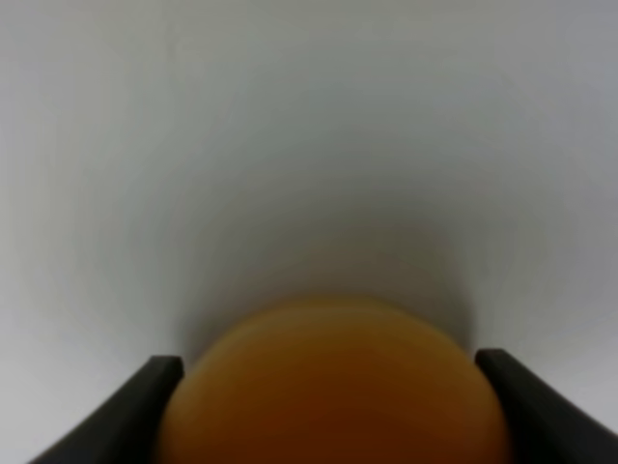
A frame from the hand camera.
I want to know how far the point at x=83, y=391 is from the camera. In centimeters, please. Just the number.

10.2

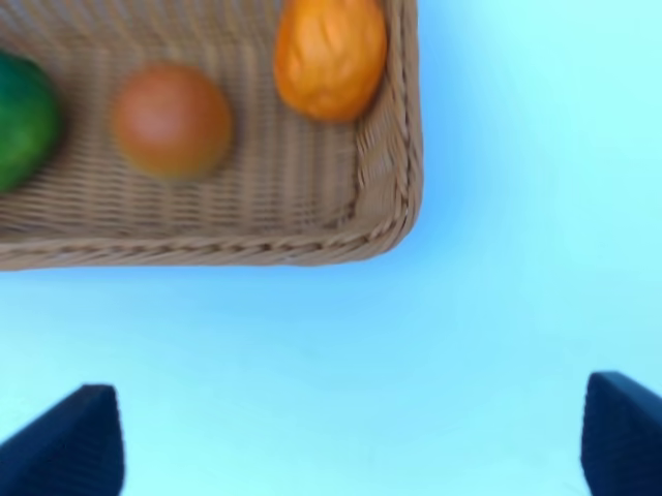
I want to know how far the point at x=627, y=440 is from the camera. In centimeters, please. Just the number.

10.3

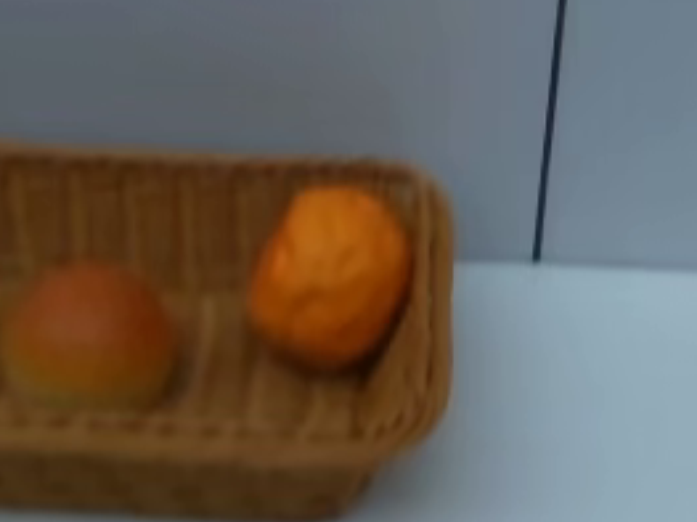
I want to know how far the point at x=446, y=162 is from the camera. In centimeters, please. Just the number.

72.9

